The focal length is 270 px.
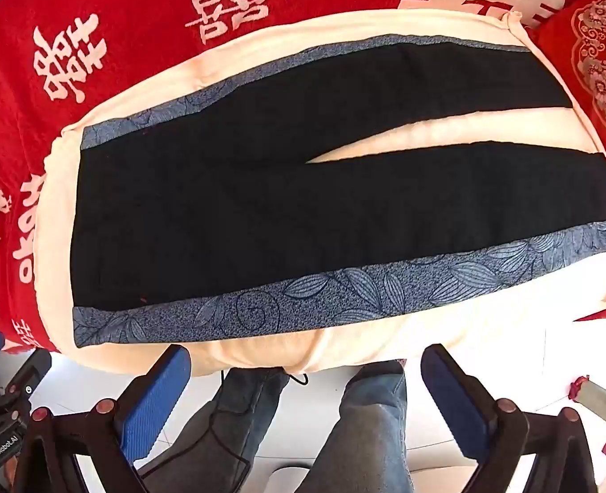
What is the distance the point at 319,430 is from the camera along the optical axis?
750 millimetres

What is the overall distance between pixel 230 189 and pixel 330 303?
172 millimetres

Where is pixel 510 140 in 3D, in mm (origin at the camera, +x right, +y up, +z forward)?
(264, 144, 259)

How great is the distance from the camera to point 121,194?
13.01 inches

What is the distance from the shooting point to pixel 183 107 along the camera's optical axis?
37.3cm

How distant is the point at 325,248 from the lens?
0.286 meters

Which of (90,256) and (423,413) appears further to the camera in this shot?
(423,413)

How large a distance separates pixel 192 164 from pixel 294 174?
139 mm

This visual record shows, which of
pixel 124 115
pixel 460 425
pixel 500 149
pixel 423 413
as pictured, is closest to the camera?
pixel 460 425

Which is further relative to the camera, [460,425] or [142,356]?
[142,356]

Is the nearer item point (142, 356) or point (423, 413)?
point (142, 356)

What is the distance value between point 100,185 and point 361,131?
384 mm

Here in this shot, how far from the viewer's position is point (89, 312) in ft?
0.967

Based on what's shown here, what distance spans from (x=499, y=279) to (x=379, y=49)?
0.345m

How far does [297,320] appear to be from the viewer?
29.2 centimetres

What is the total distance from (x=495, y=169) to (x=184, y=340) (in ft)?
1.396

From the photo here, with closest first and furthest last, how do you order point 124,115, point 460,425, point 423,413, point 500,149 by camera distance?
point 460,425 → point 500,149 → point 124,115 → point 423,413

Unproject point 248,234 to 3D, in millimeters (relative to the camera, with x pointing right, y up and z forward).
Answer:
(-60, 14, 298)

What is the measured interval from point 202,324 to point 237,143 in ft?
0.734

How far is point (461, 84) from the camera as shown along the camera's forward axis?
273 mm

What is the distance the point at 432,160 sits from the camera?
27.5 centimetres

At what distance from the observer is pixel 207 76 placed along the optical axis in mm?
377

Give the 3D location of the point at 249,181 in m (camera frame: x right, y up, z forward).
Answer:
(-0.062, 0.076, 0.307)
